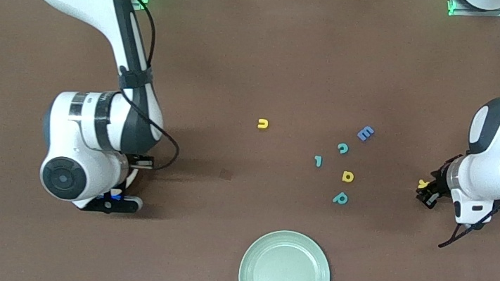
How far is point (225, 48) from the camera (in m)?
1.225
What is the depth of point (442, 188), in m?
0.922
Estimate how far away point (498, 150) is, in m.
0.741
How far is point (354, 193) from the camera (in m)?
1.094
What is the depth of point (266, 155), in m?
1.125
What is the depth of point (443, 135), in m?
1.141
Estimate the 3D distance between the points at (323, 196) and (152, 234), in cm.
40.8
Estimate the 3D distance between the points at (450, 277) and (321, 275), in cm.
29.1
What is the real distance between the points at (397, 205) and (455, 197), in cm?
22.6
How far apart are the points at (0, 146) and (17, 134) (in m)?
0.050
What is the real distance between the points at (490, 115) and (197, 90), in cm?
72.0
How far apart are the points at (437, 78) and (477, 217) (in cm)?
46.4
